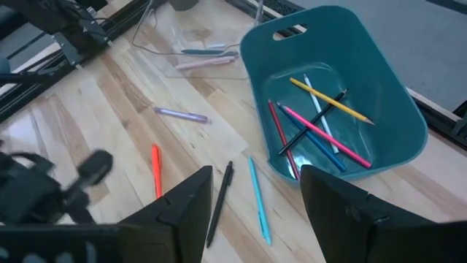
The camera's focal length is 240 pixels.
The left/right displacement of the teal bin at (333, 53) relative to the tool tip is 17.0cm right.
Measured against the claw, the yellow pen lies right.
Measured along the approach axis, the fingertips are short of the teal bin by 35.9cm.
The approach depth from the fingertips to the orange pencil at (156, 156) is about 32.0cm.
For the fingers to line up with the black pencil at (229, 170), the hand should shift 1.9cm left.
